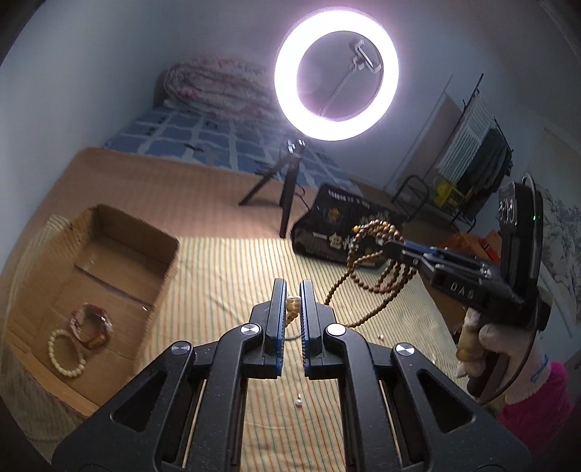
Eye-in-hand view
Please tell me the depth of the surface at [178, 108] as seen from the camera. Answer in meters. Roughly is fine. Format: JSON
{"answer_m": 0.89}
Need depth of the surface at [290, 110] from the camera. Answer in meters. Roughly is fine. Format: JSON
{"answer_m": 0.34}
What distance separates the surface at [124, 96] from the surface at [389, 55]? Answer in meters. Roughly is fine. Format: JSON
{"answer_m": 0.80}
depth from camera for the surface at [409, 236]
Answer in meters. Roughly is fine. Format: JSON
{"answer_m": 1.67}
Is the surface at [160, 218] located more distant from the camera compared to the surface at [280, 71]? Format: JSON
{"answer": true}
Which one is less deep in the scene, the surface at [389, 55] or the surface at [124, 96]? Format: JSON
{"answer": "surface at [389, 55]"}
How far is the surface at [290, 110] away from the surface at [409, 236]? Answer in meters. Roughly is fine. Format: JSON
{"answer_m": 1.67}
